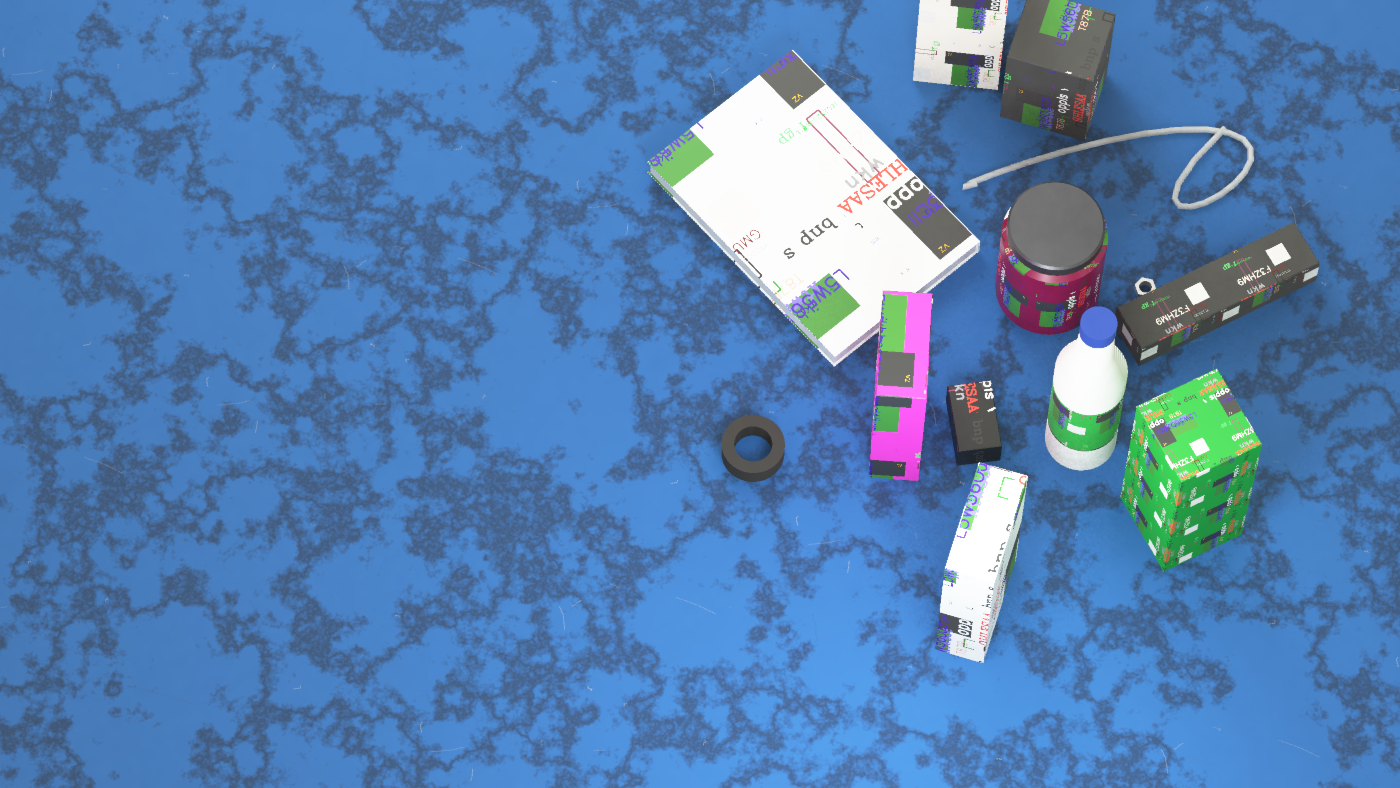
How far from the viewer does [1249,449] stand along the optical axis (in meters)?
5.075

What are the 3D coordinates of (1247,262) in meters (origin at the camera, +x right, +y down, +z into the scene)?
(0.463, -0.111, 5.313)

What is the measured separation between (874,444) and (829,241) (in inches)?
8.59

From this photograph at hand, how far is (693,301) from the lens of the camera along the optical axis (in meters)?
5.334

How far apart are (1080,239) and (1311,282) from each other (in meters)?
0.243

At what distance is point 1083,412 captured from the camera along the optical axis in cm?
516.5

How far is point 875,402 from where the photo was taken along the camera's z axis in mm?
5127

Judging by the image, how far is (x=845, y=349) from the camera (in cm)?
530.4

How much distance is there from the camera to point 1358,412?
17.381 ft

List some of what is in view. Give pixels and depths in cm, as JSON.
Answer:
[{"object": "box", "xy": [973, 423], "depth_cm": 525.6}]

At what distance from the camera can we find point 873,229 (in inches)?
210.25

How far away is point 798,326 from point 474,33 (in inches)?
15.50

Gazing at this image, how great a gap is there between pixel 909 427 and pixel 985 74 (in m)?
0.384

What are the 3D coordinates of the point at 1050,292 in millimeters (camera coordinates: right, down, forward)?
(292, -85, 5241)

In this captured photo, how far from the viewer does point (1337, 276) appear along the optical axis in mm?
5349
